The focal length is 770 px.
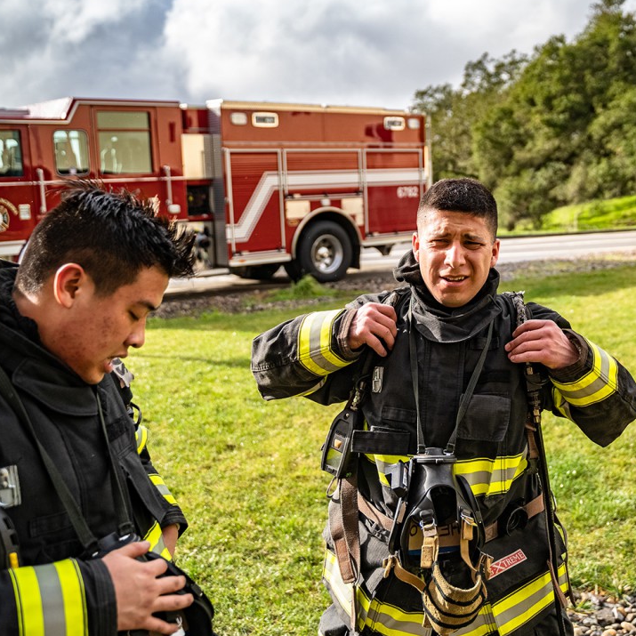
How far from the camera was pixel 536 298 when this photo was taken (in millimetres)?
10268

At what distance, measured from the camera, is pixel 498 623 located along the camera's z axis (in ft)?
7.49

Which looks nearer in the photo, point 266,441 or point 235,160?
point 266,441

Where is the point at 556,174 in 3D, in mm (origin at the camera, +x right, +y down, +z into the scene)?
(11066, -6651, 36018)

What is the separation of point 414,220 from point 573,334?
12.3 meters

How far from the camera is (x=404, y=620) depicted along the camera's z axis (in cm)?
233

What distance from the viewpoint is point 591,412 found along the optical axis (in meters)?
2.39

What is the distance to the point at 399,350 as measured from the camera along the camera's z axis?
241 centimetres

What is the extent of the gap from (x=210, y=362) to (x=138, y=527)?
5738mm

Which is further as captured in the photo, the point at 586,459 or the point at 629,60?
the point at 629,60

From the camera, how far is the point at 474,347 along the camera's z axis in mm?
2361

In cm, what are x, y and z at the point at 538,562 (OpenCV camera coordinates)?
(68, 75, 239)

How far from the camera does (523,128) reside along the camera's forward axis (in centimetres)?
3828

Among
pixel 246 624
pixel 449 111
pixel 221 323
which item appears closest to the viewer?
pixel 246 624

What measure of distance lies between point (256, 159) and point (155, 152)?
173 centimetres

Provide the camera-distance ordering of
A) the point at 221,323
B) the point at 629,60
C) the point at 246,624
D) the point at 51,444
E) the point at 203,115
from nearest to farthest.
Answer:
the point at 51,444
the point at 246,624
the point at 221,323
the point at 203,115
the point at 629,60

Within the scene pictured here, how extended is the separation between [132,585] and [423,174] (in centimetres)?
1380

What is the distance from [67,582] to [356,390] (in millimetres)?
1182

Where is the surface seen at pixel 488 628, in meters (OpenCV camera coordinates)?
(0.51, 0.92, 2.30)

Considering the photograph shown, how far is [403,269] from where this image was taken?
8.35 feet

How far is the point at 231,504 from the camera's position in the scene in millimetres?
4528

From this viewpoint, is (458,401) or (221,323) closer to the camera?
(458,401)

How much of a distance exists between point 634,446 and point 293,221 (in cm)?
841
